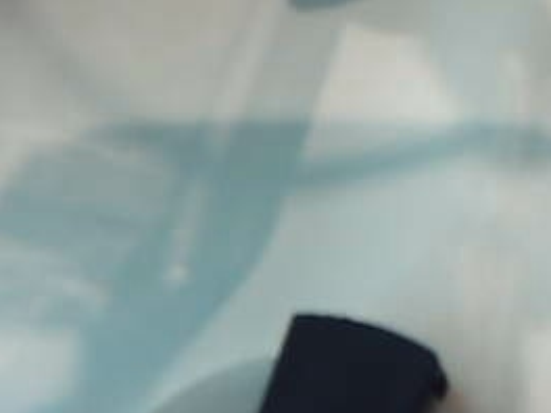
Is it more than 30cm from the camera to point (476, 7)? no
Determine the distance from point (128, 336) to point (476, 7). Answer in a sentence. distance from point (128, 336) to point (476, 7) is roughly 6.5cm
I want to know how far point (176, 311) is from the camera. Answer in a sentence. Relative to the camera, point (176, 311) sits at a depth of 12.3cm.
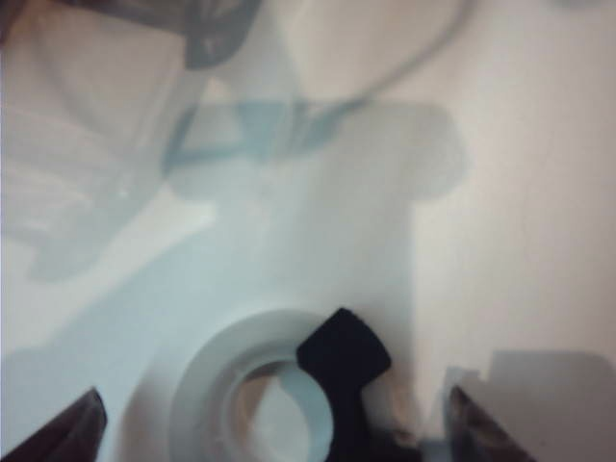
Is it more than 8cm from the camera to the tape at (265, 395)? yes
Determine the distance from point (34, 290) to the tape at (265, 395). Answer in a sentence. distance from point (34, 290) to the tape at (265, 395) is roughly 6.9cm
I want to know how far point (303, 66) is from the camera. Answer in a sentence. Relative to the camera, point (303, 66) sits at a depth of 12.9cm.
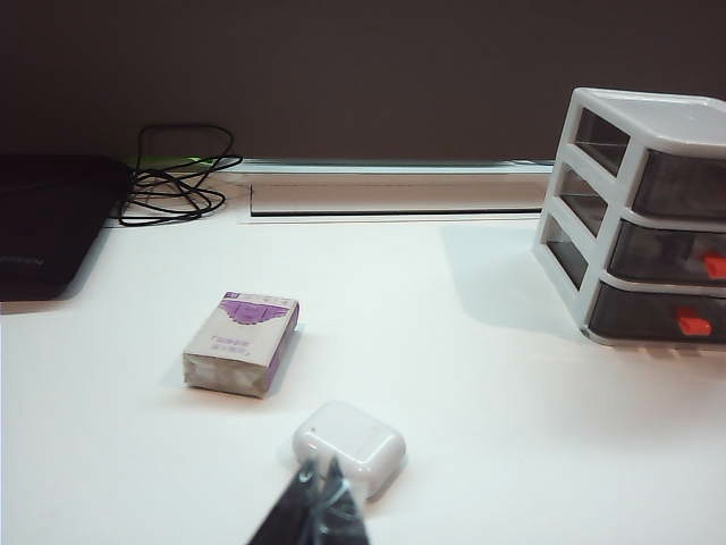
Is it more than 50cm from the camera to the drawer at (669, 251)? no
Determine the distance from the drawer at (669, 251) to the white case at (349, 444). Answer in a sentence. distance from the drawer at (669, 251) to the white case at (349, 444) is roughly 26.1cm
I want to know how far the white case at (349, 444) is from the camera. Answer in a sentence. Relative to the camera, the white case at (349, 444) sits at a depth of 27.1cm.
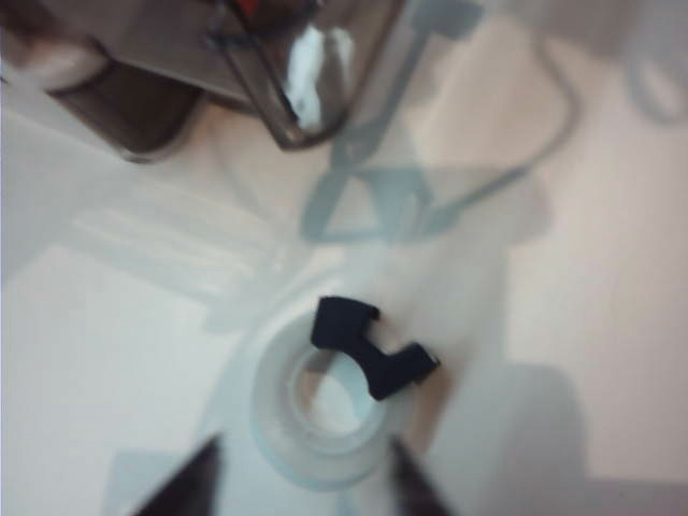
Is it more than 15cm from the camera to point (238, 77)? no
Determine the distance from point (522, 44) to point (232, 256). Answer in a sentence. distance from point (522, 44) to point (232, 256) is roughly 13.2cm
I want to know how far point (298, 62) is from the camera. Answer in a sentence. Relative to the camera, point (298, 62) sits at a depth of 9.9cm.
